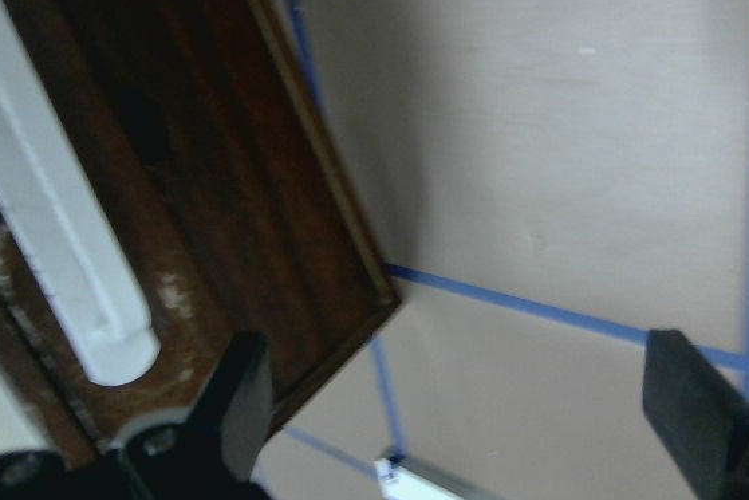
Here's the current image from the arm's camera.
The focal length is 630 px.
How far is the handle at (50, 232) from where the picture was taken? Answer: 9.5 in
Which way is the handle from the gripper, left or right? Answer: left
